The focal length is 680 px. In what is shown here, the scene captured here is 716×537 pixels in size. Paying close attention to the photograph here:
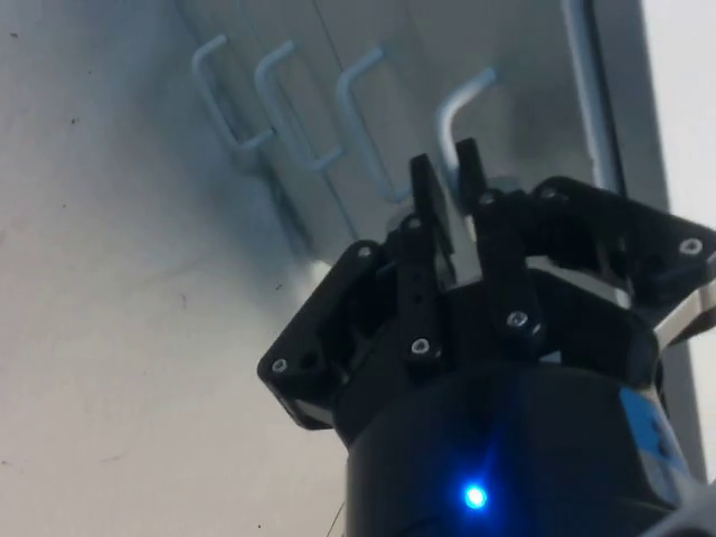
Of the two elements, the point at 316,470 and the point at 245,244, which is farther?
the point at 316,470

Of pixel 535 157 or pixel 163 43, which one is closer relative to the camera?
pixel 535 157

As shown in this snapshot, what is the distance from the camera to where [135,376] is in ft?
1.665

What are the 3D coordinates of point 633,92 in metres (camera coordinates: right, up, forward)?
(0.078, 0.053, 0.195)

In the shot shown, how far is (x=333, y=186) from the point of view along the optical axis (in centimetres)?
42.8

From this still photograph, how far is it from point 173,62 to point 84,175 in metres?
0.094

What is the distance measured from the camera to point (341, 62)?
1.025ft

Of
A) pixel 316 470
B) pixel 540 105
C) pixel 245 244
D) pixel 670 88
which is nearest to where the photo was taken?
pixel 670 88

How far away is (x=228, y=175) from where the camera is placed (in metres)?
0.498

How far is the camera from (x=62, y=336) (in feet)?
1.532

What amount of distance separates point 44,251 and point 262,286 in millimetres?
163

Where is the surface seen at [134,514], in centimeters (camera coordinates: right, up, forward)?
(-17.9, -18.5, 54.4)

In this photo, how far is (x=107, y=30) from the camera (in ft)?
1.394

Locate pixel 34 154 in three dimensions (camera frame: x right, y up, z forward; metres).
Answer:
(-0.201, 0.077, 0.423)

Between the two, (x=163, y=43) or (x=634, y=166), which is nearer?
(x=634, y=166)

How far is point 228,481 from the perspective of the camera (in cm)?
58.8

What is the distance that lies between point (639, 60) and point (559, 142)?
0.137ft

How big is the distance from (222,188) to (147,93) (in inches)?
3.29

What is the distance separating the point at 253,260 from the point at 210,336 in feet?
0.223

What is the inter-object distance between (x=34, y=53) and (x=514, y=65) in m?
0.313

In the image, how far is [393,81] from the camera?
0.285 m

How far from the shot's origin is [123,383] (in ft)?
1.652

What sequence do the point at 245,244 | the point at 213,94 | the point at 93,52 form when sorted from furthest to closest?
the point at 245,244
the point at 213,94
the point at 93,52
